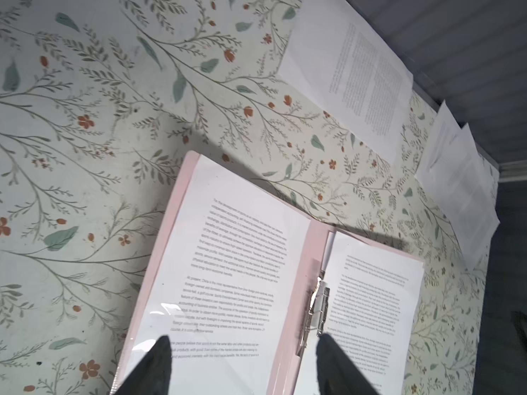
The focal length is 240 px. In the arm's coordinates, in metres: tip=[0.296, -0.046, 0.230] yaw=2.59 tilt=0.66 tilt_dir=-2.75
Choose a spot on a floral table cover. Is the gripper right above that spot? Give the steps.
Floral table cover: at (63, 99)
Going straight down, the gripper lands at: (173, 273)
Offset right in the picture ~ -0.108 m
Offset up in the picture ~ 0.170 m
Picture right, in the arm's axes = (cos(yaw), sin(yaw)) = (cos(2.59), sin(2.59)) = (-0.852, 0.524)
Picture up, in the arm's axes = (-sin(yaw), cos(yaw)) = (-0.524, -0.852)
Move = offset right * picture right + offset up * picture up = -0.108 * (-0.852, 0.524) + 0.170 * (-0.524, -0.852) = (0.003, -0.201) m
Goal = tip + move = (0.296, -0.046) + (0.003, -0.201) = (0.299, -0.247) m
Distance to move = sqrt(0.003**2 + (-0.201)**2) = 0.201 m
Lined up (within 0.02 m)? 0.201 >= 0.02, so no
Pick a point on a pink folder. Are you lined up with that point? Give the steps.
Pink folder: at (287, 361)
Going straight down, the gripper lands at: (173, 273)
Offset right in the picture ~ 0.179 m
Offset up in the picture ~ -0.148 m
Picture right, in the arm's axes = (cos(yaw), sin(yaw)) = (cos(2.59), sin(2.59)) = (-0.852, 0.524)
Picture up, in the arm's axes = (-sin(yaw), cos(yaw)) = (-0.524, -0.852)
Move = offset right * picture right + offset up * picture up = 0.179 * (-0.852, 0.524) + (-0.148) * (-0.524, -0.852) = (-0.075, 0.220) m
Goal = tip + move = (0.296, -0.046) + (-0.075, 0.220) = (0.221, 0.174) m
Distance to move = sqrt((-0.075)**2 + 0.220**2) = 0.232 m
Lined up (within 0.02 m)? 0.232 >= 0.02, so no
